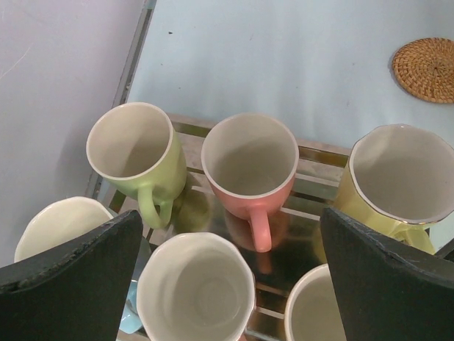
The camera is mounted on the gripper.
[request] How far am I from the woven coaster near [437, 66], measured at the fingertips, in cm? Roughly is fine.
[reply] 40 cm
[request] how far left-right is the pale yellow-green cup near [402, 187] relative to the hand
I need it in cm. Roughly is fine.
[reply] 15 cm right
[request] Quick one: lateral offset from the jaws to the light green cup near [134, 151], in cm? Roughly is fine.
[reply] 10 cm left
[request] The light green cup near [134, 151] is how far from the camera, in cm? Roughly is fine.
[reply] 34 cm
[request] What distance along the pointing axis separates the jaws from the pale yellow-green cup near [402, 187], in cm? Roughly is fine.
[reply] 9 cm
